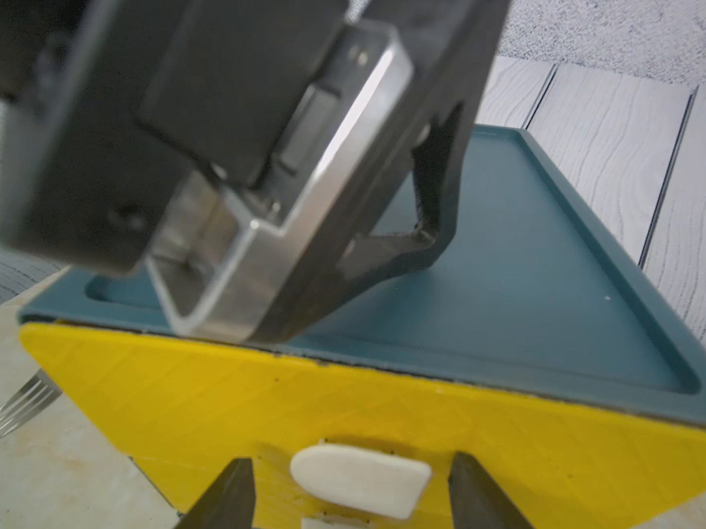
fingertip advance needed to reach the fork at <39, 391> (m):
0.152
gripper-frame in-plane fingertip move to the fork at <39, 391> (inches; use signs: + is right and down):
-11.1, 4.9
